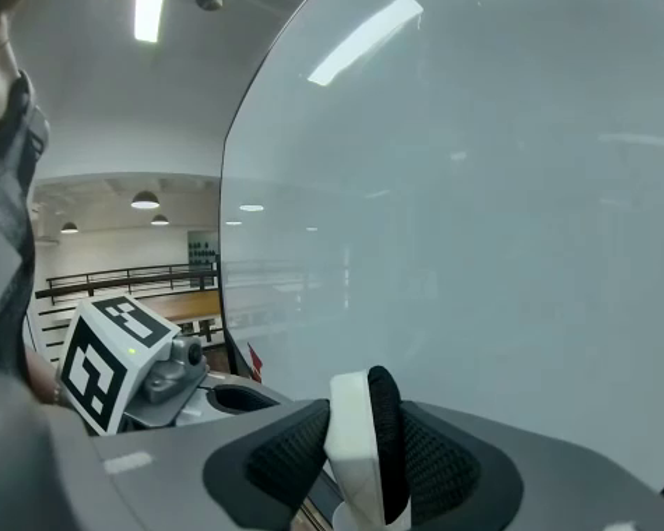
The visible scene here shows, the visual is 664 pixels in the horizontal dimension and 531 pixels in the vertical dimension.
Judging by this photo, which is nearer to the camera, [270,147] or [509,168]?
[509,168]

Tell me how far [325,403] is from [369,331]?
0.314 feet

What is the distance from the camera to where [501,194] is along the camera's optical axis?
91 millimetres

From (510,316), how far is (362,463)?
10.7cm

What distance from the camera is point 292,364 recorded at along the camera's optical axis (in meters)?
0.335

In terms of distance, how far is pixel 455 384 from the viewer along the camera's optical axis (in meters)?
0.110

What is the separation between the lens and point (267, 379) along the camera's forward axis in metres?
0.477

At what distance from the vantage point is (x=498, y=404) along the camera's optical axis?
0.084 meters

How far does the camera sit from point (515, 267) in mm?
85

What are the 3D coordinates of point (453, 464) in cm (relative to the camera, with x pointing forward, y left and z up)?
(4.6, -4.1, -6.9)

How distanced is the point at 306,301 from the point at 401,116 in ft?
0.748

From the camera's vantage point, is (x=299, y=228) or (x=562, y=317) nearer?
(x=562, y=317)

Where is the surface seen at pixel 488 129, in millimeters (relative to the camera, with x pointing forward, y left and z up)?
(93, -85, 82)

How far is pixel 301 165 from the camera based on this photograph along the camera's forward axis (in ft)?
0.920

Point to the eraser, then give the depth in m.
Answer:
[365, 450], 0.075 m

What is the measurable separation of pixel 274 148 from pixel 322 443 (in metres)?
0.418

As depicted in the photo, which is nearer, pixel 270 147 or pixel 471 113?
pixel 471 113

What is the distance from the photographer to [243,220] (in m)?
0.545
